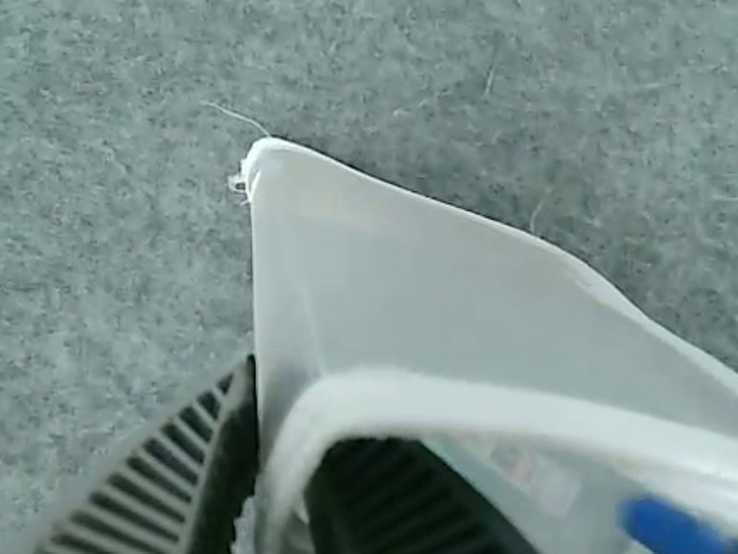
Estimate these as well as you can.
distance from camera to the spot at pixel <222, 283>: 0.275 m.
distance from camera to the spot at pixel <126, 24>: 0.289 m.
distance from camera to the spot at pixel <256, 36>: 0.295 m.
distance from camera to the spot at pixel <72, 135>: 0.277 m.
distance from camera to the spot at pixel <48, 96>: 0.279 m.
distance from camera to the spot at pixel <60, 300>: 0.266 m.
